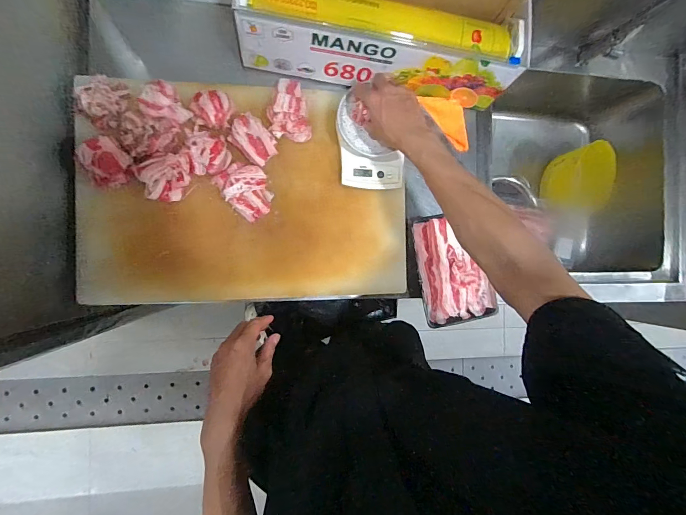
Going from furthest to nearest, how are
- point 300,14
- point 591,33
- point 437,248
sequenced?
point 591,33, point 437,248, point 300,14

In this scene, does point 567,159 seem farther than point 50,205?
Yes

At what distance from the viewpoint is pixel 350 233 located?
0.668 metres

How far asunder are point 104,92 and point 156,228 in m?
0.237

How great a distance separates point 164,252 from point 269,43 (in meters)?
0.406

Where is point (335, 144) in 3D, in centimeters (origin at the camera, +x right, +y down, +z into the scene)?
(-1.4, -21.8, 65.7)

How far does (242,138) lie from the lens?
603mm

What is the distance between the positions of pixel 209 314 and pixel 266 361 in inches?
41.12

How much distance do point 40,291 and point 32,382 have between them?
3.557 ft

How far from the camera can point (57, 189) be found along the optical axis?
0.579 metres

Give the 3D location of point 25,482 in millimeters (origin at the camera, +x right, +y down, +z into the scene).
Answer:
(-1232, 873, 1326)

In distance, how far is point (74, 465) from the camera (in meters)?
1.359

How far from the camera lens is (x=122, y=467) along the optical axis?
1353mm

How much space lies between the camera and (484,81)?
626 mm

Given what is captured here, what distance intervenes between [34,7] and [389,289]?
0.745 meters

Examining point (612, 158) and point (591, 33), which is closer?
point (591, 33)

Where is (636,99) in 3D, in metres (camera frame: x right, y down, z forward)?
(0.822, -0.442, 0.956)

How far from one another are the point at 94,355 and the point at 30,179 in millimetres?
1060

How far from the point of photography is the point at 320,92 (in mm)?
652

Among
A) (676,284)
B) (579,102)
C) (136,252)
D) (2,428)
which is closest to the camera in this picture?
(136,252)

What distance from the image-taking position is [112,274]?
1.936ft

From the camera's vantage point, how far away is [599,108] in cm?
105.3

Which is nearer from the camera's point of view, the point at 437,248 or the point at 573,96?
the point at 437,248
